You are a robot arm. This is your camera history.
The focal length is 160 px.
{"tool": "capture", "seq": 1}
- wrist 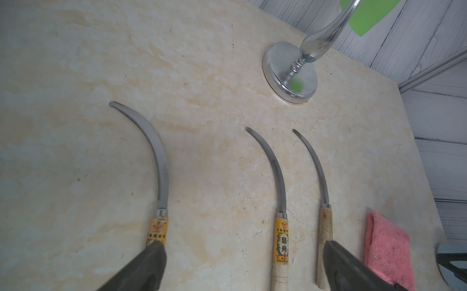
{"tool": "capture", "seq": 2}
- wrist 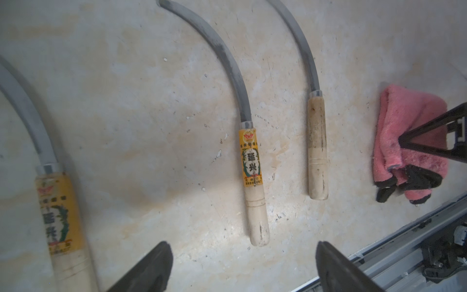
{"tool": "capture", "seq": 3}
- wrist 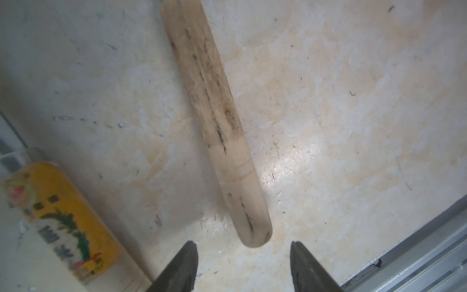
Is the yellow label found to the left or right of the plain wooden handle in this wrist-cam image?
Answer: left
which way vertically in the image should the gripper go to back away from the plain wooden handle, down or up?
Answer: down
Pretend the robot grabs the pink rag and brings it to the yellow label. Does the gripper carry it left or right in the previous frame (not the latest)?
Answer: left
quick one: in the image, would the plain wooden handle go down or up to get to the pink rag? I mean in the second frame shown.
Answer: up
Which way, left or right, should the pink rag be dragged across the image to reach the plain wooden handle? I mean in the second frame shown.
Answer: left
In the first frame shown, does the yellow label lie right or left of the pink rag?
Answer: left
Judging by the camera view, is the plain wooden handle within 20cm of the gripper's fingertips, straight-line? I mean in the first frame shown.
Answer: no
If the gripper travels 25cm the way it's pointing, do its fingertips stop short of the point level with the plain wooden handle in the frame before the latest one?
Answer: no
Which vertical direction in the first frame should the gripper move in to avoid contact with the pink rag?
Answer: up
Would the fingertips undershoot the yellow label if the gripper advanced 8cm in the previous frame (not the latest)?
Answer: yes
